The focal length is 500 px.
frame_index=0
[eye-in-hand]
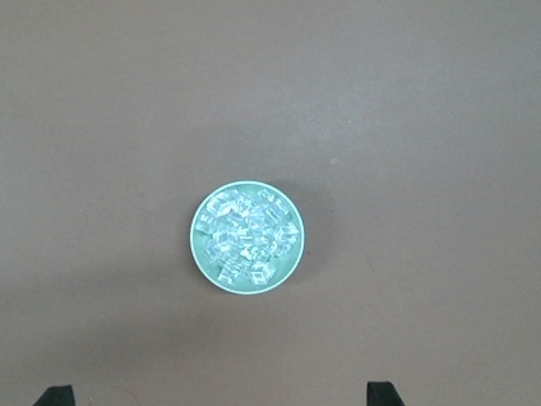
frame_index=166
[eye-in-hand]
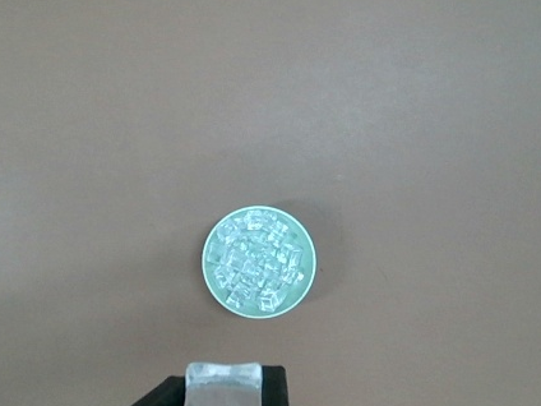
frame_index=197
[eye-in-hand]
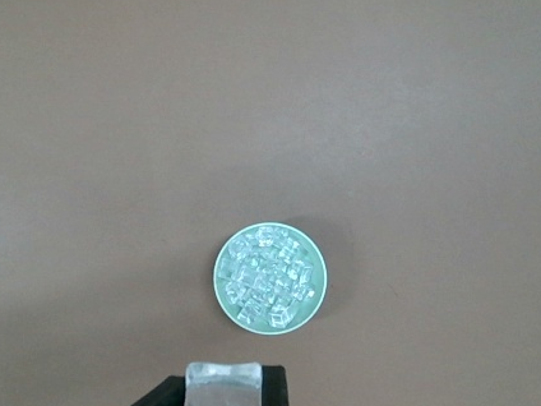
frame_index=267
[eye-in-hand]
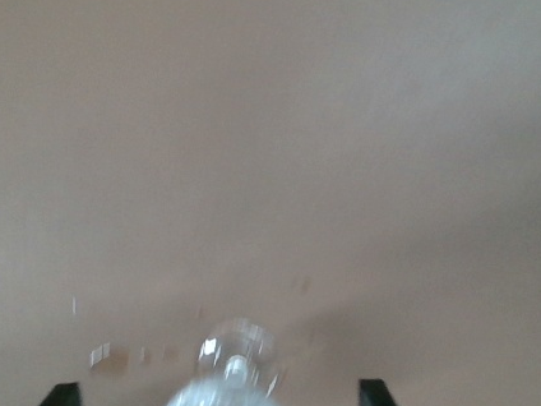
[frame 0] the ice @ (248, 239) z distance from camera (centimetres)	59.9
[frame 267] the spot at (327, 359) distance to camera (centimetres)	41.7
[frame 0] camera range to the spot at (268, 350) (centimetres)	64.1
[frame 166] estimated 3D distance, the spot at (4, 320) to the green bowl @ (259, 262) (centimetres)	35.5
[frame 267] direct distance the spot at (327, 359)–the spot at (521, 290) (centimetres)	17.1
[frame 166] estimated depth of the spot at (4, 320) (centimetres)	64.2
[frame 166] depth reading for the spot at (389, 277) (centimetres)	63.3
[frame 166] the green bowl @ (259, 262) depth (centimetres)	60.0
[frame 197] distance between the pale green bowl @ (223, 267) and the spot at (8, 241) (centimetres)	29.8
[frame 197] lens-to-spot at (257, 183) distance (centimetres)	63.3
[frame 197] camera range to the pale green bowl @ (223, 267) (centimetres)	59.1
